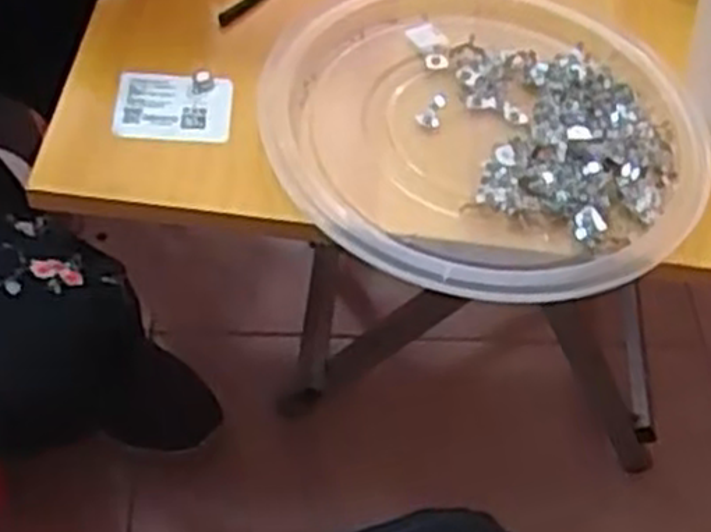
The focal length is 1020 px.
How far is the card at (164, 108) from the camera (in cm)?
53.3
